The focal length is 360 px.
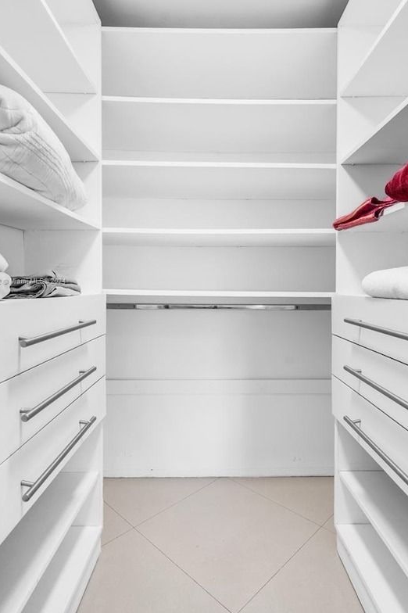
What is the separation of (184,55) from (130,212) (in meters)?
0.77

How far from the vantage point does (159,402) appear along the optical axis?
1973 mm

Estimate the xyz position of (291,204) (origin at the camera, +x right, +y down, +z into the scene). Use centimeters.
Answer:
(47, -54, 187)

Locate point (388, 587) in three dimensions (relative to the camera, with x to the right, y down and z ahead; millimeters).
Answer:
(554, 835, 1127)

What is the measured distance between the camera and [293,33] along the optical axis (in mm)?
1308

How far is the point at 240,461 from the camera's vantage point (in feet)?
6.48

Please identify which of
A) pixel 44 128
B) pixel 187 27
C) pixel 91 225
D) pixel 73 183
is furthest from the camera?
pixel 187 27

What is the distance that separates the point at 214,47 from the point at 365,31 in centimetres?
58

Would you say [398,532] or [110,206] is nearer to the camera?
[398,532]

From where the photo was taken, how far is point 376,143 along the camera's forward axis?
3.76ft

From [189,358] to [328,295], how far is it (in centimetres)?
82

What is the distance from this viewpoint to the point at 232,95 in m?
1.67

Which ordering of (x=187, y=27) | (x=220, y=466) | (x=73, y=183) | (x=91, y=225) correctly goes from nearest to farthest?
(x=73, y=183) < (x=91, y=225) < (x=187, y=27) < (x=220, y=466)

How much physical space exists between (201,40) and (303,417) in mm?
1823

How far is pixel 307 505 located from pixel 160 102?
6.13 ft

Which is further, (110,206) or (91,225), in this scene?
(110,206)

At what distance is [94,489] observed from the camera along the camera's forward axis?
1.45 m

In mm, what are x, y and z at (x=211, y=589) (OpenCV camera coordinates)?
(27, 931, 1266)

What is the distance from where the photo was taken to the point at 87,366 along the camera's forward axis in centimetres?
122

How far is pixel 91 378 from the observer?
127cm

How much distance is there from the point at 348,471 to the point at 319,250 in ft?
3.43

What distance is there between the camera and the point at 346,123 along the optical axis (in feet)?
4.40

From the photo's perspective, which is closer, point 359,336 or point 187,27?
point 359,336
